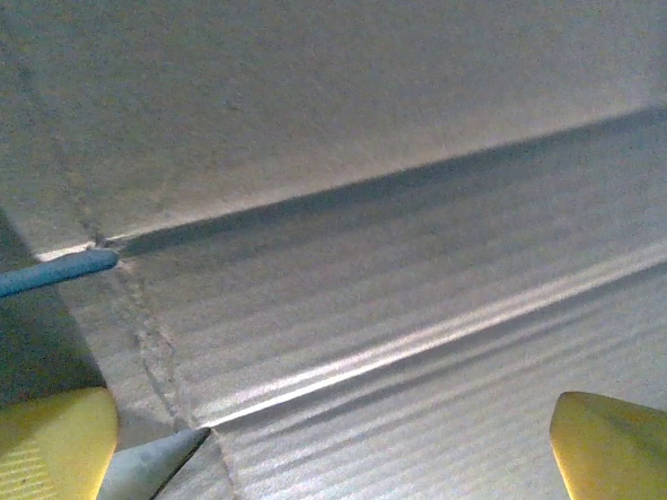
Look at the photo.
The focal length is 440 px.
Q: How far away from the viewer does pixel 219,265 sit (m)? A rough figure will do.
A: 0.09 meters
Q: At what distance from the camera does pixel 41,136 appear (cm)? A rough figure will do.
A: 7 centimeters
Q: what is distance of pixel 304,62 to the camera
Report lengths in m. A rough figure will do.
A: 0.08 meters
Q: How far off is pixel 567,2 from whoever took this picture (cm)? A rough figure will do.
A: 10 centimeters
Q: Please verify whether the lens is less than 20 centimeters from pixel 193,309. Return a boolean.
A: True
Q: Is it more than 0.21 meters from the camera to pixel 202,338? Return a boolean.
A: False
